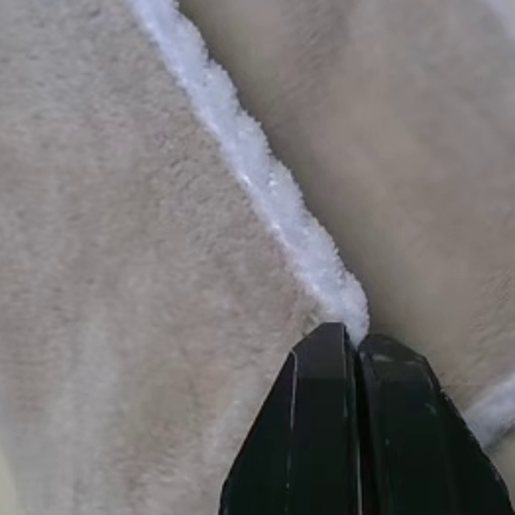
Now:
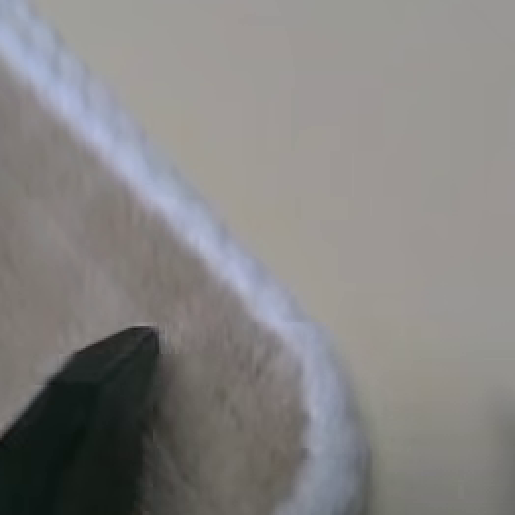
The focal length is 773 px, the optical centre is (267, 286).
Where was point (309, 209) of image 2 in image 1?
out of view
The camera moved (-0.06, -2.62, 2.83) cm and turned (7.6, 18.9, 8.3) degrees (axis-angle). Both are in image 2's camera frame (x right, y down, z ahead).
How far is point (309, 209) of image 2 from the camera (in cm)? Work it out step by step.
Same point in image 1: out of view, so can't triangulate
Depth ~ 20.1 cm
